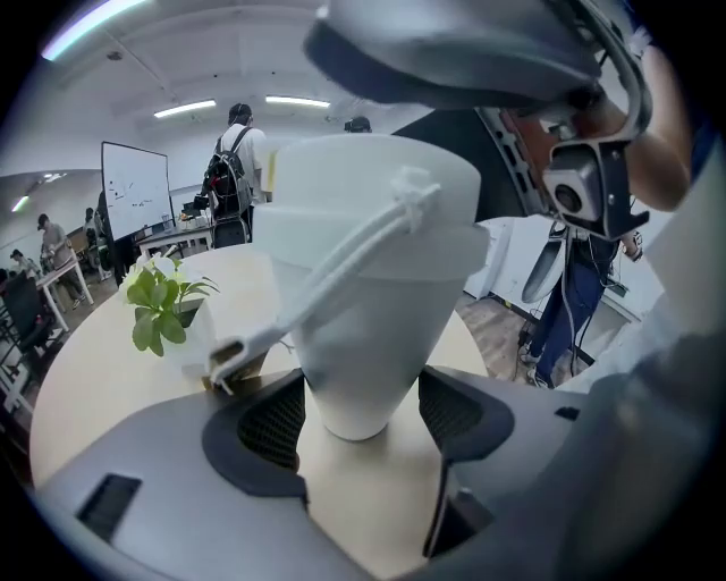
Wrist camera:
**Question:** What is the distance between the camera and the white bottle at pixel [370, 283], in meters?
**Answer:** It's about 0.037 meters away.

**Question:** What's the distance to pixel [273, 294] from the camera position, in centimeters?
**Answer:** I'd estimate 32.4 centimeters.

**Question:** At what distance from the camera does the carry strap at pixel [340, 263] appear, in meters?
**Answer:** About 0.035 meters from the camera.

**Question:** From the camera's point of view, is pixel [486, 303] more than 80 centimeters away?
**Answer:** yes

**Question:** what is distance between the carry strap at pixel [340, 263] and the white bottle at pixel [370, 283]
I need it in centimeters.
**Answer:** Estimated: 0.8 centimeters.

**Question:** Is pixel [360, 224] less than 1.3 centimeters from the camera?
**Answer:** no

